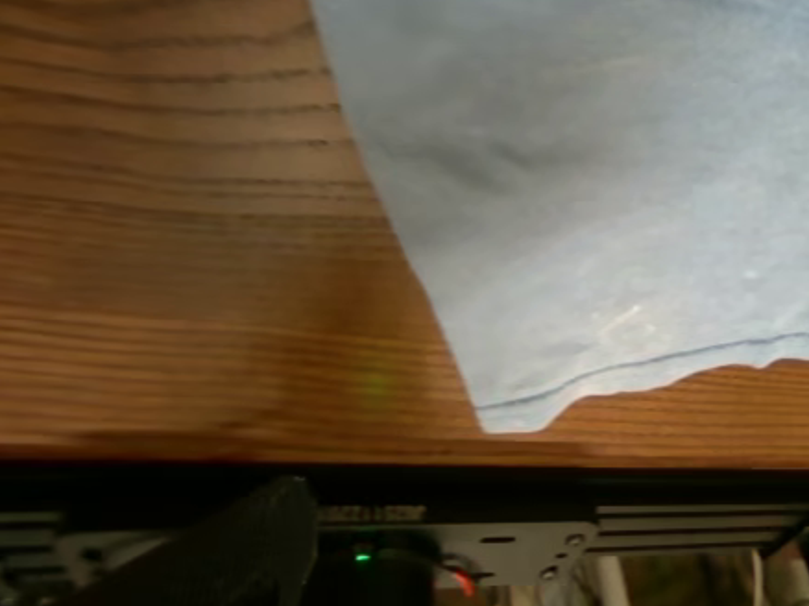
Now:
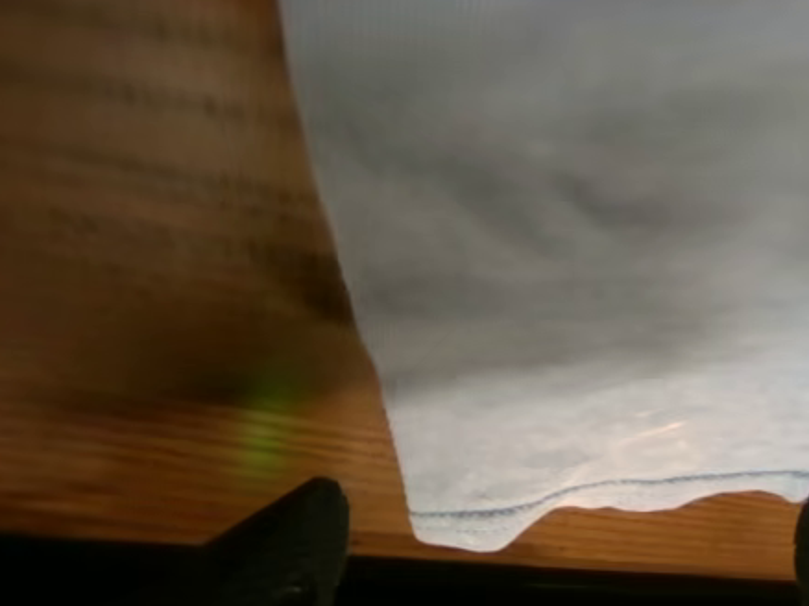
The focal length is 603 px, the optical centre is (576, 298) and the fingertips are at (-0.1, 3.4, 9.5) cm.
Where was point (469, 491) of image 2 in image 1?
[509, 384]
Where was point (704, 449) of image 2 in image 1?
[669, 330]
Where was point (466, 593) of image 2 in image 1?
[535, 489]
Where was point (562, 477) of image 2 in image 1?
[572, 365]
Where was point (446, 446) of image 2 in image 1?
[485, 349]
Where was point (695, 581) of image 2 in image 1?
[729, 472]
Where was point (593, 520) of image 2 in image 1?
[617, 411]
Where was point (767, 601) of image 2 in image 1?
[792, 485]
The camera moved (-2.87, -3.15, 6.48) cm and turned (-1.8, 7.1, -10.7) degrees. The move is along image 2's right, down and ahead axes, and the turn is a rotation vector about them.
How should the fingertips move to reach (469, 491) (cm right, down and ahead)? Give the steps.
Same point in image 1: (509, 384)
Lens distortion: small
Corrected for the turn = (509, 384) rotated by (1.8, -7.1, 10.7) degrees = (419, 345)
Shift in y = 345 - 491 = -146 px
Pixels from centre = 345 - 298 = 47 px
Depth = (focal length * move down - pixels from centre * move ahead) / shift = (603 * (-3.15) - 47 * 6.48) / (-146) = (-1899.45 - 304.56) / (-146) = -2204.01 / (-146) = 15.1 cm
Right of the camera = (x - centre x) * depth / focal length = (469 - 576) * 15.1 / 603 = -2.7 cm
Down from the camera = (y - centre y) * depth / focal length = (491 - 298) * 15.1 / 603 = 4.8 cm
From the fingertips = (right, down, depth) - fingertips = (-2.7, 4.8, 15.1) - (-0.1, 3.4, 9.5) = (-2.6, 1.4, 5.6) cm
Between the fingers? no
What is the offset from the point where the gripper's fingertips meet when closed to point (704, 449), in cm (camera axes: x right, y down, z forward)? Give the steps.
Same point in image 1: (669, 330)
Lens distortion: small
Corrected for the turn = (669, 330) rotated by (1.8, -7.1, 10.7) degrees = (588, 320)
Shift in y = 320 - 449 = -129 px
Pixels from centre = 320 - 298 = 22 px
Depth = (focal length * move down - pixels from centre * move ahead) / shift = (603 * (-3.15) - 22 * 6.48) / (-129) = (-1899.45 - 142.56) / (-129) = -2042.01 / (-129) = 15.8 cm
Right of the camera = (x - centre x) * depth / focal length = (704 - 576) * 15.8 / 603 = 3.4 cm
Down from the camera = (y - centre y) * depth / focal length = (449 - 298) * 15.8 / 603 = 4.0 cm
From the fingertips = (right, down, depth) - fingertips = (3.4, 4.0, 15.8) - (-0.1, 3.4, 9.5) = (3.5, 0.6, 6.3) cm
Between the fingers? no
